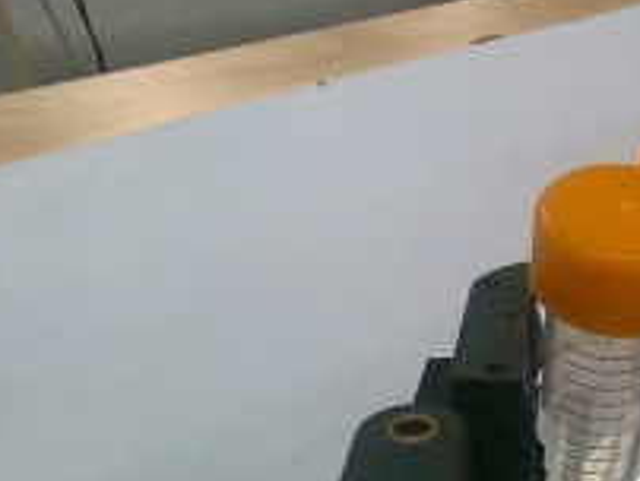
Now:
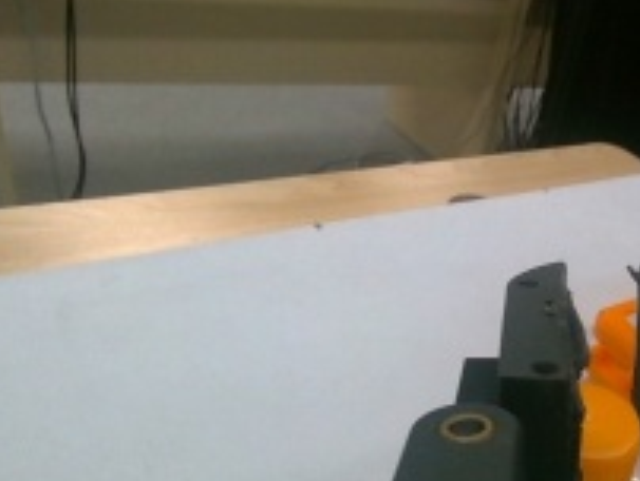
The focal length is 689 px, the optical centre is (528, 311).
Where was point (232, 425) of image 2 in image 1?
[242, 311]
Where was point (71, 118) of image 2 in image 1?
[77, 7]
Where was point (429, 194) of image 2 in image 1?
[447, 38]
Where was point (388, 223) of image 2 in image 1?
[400, 73]
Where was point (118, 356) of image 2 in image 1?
[112, 246]
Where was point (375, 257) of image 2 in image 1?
[388, 113]
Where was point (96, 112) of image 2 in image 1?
[108, 4]
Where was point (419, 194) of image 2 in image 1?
[436, 40]
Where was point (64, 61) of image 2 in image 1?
out of view
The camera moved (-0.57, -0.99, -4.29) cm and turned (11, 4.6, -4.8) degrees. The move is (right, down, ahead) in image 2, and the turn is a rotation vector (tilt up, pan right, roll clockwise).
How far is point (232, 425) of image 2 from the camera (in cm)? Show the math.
Same point in image 1: (242, 311)
Lens distortion: small
With the camera's turn undone = (242, 311) rotated by (-11, -4.6, 4.8) degrees = (165, 419)
Shift in x = 165 − 232 = -67 px
Pixels from centre = 165 − 528 = -363 px
Depth = (focal length × move right − pixels from centre × move ahead) ÷ shift = (689 × (-0.57) − (-363) × (-4.29)) ÷ (-67) = (-392.73 − 1557.27) ÷ (-67) = -1950 ÷ (-67) = 29.1 cm
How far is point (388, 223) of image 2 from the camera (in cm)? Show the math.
Same point in image 1: (400, 73)
Lens distortion: small
With the camera's turn undone = (400, 73) rotated by (-11, -4.6, 4.8) degrees = (364, 199)
Shift in x = 364 − 388 = -24 px
Pixels from centre = 364 − 528 = -164 px
Depth = (focal length × move right − pixels from centre × move ahead) ÷ shift = (689 × (-0.57) − (-164) × (-4.29)) ÷ (-24) = (-392.73 − 703.56) ÷ (-24) = -1096.29 ÷ (-24) = 45.7 cm
